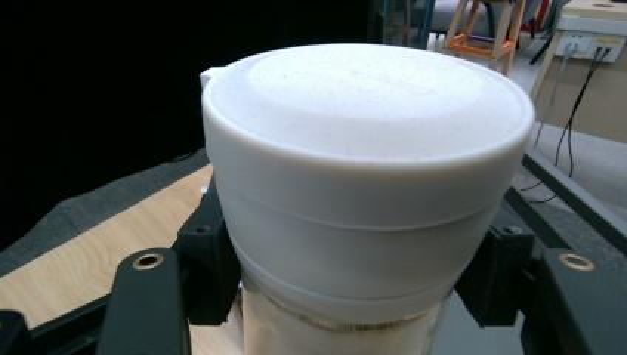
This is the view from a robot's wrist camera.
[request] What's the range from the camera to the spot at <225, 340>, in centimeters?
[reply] 34.6 centimeters
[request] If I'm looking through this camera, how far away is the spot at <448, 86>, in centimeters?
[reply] 6.4 centimeters
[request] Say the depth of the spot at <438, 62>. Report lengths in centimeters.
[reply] 7.4 centimeters
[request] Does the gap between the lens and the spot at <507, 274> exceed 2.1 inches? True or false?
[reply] true
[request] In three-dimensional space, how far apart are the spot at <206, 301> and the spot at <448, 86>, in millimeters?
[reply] 71 millimeters
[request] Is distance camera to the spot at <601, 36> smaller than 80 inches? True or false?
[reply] true
